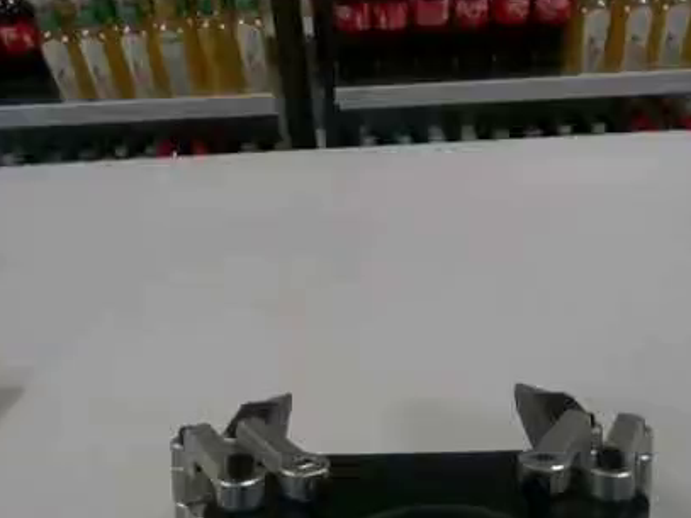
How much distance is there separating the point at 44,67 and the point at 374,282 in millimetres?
1023

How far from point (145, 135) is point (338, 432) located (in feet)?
3.924

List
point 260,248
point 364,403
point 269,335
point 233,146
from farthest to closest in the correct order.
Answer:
point 233,146 → point 260,248 → point 269,335 → point 364,403

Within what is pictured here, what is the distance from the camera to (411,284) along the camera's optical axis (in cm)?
38.7

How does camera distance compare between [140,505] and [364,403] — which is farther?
[364,403]

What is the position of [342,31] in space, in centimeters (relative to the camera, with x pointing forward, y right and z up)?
(104.7, -0.4, 41.3)

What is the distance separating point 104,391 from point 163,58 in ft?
3.002

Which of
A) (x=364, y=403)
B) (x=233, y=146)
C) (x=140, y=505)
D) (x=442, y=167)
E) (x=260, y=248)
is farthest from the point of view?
(x=233, y=146)

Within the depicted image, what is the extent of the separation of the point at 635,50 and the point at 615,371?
3.051 ft

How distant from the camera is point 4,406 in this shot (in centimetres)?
32.2

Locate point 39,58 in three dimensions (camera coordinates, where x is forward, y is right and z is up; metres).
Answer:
(1.126, -0.573, 0.376)

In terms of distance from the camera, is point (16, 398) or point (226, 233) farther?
point (226, 233)

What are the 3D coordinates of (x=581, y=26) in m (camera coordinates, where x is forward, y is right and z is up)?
(1.003, 0.429, 0.422)

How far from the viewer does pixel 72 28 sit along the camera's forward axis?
109.6 cm

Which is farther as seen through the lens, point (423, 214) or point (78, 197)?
point (78, 197)

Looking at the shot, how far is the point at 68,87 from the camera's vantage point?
1.133 m

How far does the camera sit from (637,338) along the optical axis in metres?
0.317

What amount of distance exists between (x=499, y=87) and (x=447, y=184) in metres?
0.604

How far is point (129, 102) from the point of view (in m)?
1.118

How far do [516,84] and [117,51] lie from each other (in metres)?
0.747

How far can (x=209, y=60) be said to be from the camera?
109.7 centimetres

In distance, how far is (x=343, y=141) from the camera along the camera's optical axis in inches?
44.83

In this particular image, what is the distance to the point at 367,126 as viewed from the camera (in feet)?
4.054
